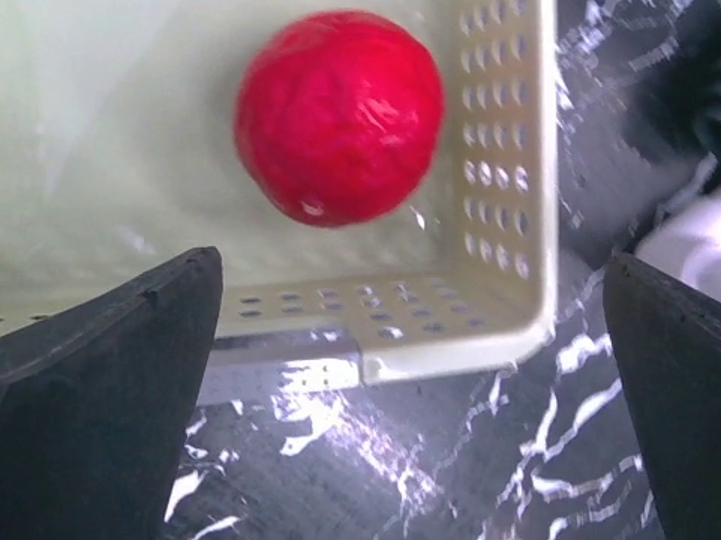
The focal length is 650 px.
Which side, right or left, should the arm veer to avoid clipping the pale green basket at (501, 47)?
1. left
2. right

1

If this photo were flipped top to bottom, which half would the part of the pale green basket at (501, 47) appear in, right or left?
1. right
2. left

1

